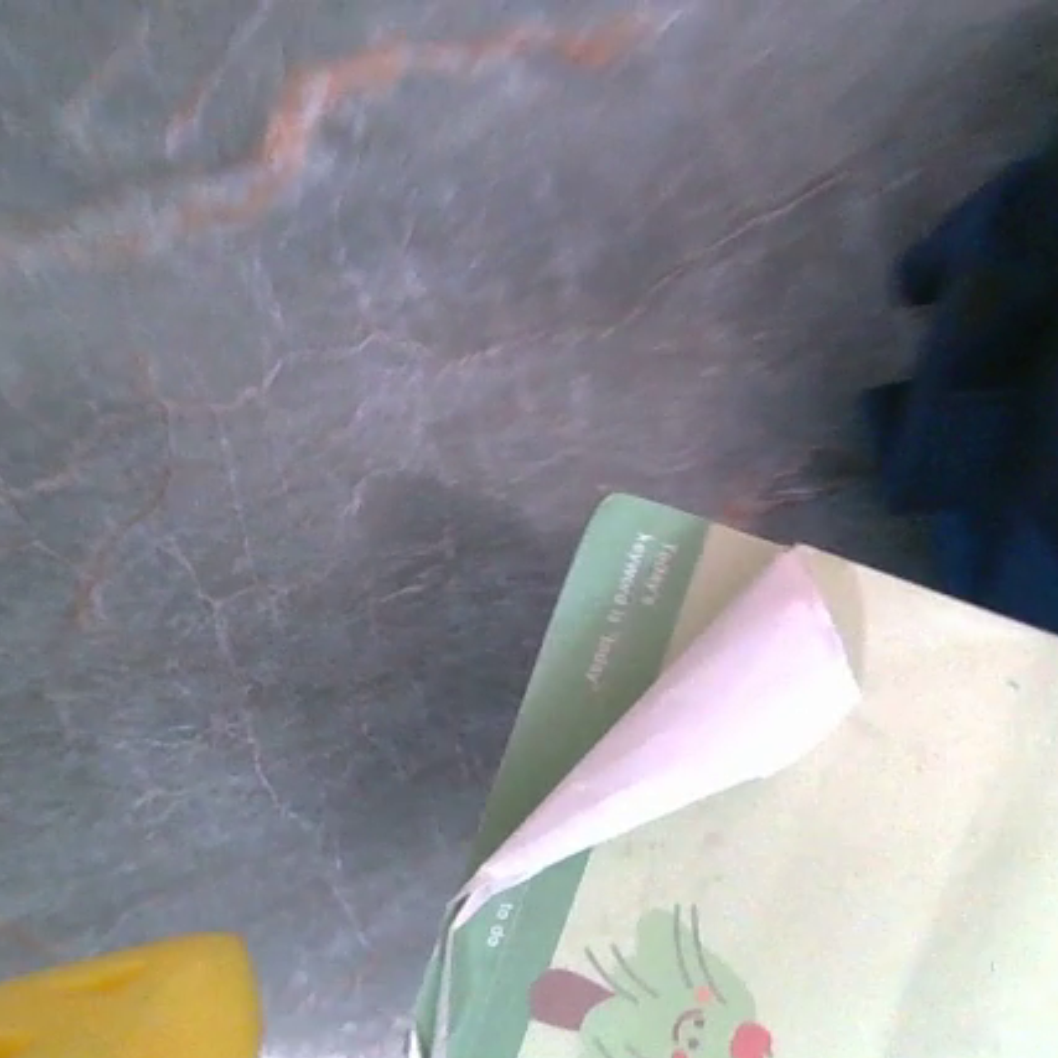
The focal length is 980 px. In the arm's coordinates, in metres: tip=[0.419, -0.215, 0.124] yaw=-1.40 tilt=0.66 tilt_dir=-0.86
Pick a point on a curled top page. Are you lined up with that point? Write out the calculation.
Curled top page: pixel (709, 719)
Where the gripper would land if lowered straight down: (520, 836)
Error right in the picture ≈ 0.021 m
Error up in the picture ≈ 0.015 m
Picture right, in the arm's axes = (cos(yaw), sin(yaw)) = (cos(-1.40), sin(-1.40)) = (0.170, -0.985)
Picture up, in the arm's axes = (-sin(yaw), cos(yaw)) = (0.985, 0.170)
Move = error right × picture right + error up × picture up = 0.021 × (0.170, -0.985) + 0.015 × (0.985, 0.170) = (0.018, -0.018) m
Goal = tip + move = (0.419, -0.215) + (0.018, -0.018) = (0.437, -0.233) m
Distance to move = √(0.018² + (-0.018)²) = 0.025 m
Lined up (within 0.02 m)? 0.025 ≥ 0.02, so no
